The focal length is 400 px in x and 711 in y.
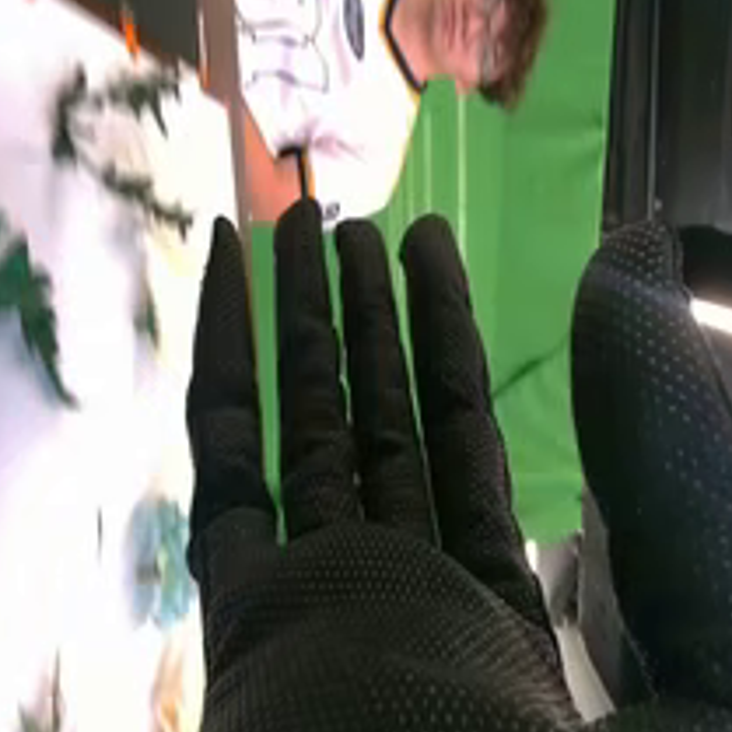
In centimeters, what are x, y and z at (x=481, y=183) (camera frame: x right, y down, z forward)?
(36.6, -32.6, 125.5)

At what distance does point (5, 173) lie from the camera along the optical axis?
0.15 m

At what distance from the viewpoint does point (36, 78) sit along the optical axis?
17.0 cm

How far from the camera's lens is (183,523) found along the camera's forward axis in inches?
9.08

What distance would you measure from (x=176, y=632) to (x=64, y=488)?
11.1 cm

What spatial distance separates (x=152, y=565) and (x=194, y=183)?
0.587ft

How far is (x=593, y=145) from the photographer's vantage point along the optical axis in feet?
4.05

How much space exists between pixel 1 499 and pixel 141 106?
158 mm

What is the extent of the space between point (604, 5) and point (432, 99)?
52.5 cm

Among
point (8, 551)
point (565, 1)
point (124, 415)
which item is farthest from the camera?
point (565, 1)

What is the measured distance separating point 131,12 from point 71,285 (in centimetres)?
11.5

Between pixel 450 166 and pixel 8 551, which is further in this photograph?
pixel 450 166

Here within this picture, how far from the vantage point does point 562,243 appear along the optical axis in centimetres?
128.7

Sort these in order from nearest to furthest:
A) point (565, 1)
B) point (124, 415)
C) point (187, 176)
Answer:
1. point (124, 415)
2. point (187, 176)
3. point (565, 1)

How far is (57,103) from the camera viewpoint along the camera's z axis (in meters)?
0.18

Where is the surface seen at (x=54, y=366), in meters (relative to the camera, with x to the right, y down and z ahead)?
(-0.140, 0.000, 0.174)

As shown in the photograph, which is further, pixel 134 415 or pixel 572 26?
pixel 572 26

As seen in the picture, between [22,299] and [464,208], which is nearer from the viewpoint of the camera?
[22,299]

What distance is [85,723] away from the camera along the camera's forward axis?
0.602 feet

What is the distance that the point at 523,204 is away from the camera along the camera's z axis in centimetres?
126.9

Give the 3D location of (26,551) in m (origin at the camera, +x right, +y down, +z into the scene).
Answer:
(-0.137, 0.042, 0.157)

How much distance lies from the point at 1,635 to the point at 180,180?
20.5 centimetres

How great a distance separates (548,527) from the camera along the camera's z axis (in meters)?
1.43
